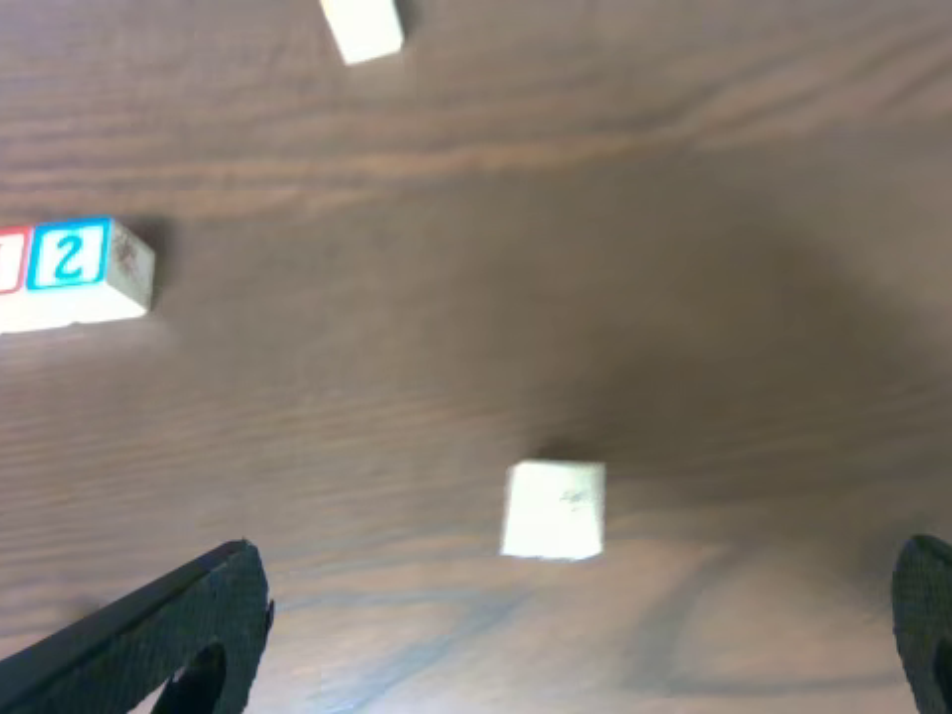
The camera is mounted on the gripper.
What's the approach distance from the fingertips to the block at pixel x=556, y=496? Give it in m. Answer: about 0.107 meters
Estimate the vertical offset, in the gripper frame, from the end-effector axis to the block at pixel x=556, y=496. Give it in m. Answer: down: 0.064 meters
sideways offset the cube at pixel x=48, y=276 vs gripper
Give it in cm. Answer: left: 20.1 centimeters
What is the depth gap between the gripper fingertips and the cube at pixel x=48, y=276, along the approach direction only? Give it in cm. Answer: about 16.1 centimeters
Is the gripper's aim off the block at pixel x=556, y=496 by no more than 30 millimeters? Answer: no
